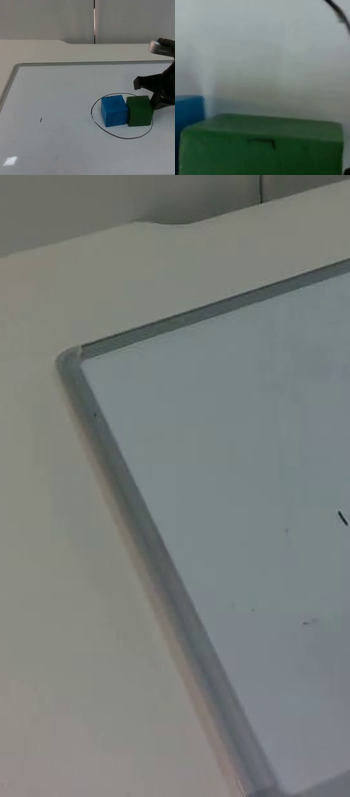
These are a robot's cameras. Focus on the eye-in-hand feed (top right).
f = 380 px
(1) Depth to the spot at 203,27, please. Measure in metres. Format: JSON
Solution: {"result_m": 0.166}
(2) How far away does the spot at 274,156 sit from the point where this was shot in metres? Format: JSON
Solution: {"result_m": 0.104}
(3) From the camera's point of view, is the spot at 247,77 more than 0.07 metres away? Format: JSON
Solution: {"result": true}
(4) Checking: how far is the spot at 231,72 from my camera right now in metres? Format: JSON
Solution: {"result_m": 0.164}
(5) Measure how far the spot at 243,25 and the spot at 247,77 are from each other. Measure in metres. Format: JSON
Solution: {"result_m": 0.022}
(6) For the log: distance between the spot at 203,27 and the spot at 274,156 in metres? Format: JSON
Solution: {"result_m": 0.083}
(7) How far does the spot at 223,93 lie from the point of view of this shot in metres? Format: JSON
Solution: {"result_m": 0.165}
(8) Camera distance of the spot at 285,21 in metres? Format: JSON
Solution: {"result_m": 0.159}
